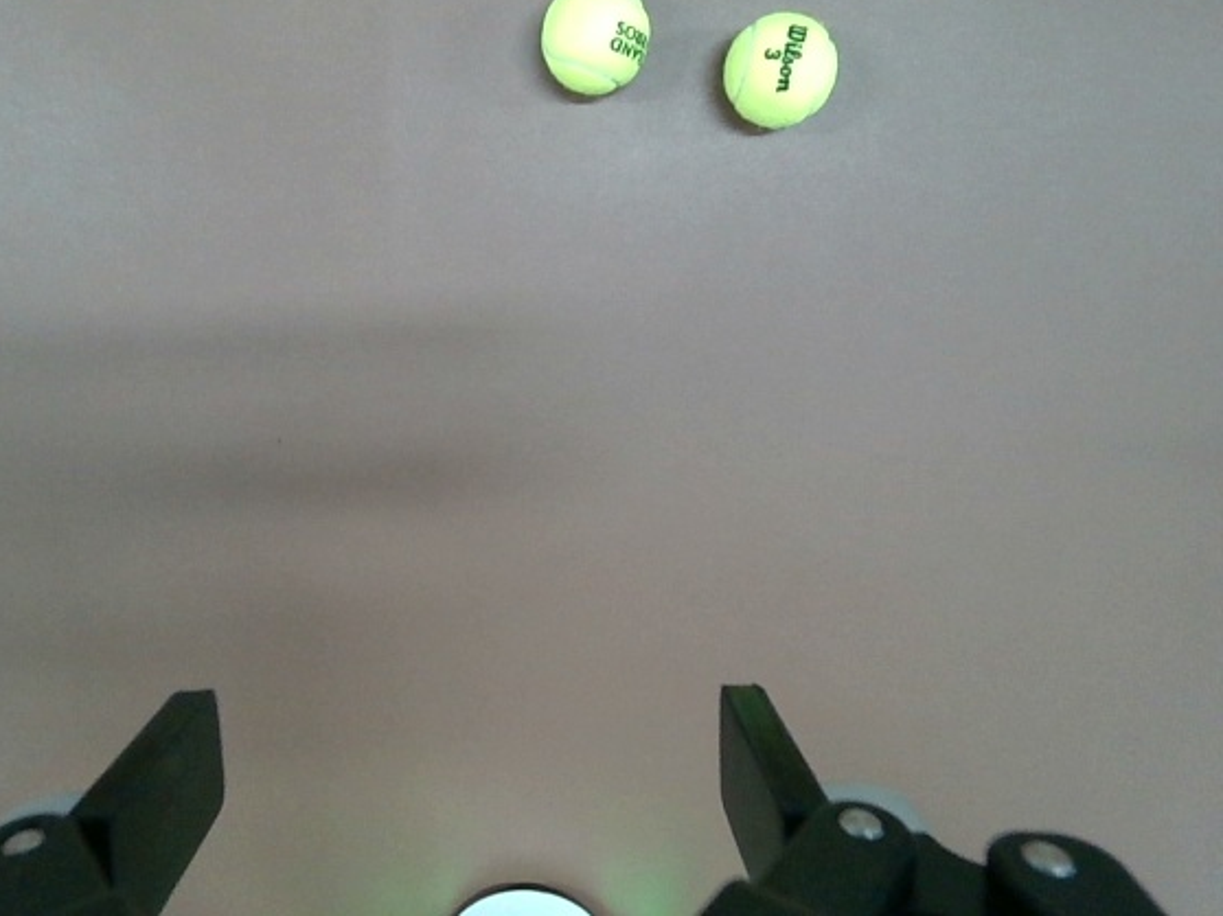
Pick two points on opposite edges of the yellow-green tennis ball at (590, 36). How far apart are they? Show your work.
Actual size ≈ 6.5 cm
Opposite edges: (542, 36), (647, 36)
Apparent size = 647 − 542 = 105 px
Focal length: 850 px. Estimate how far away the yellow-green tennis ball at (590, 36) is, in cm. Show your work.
Distance = focal length × actual size ÷ apparent size = 850 × 6.5 ÷ 105 = 52.6 cm
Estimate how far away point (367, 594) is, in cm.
65.5
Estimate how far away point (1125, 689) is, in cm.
65.5
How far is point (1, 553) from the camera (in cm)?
65.5
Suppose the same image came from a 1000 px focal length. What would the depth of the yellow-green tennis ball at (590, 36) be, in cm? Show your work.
Distance = focal length × actual size ÷ apparent size = 1000 × 6.5 ÷ 105 = 61.9 cm
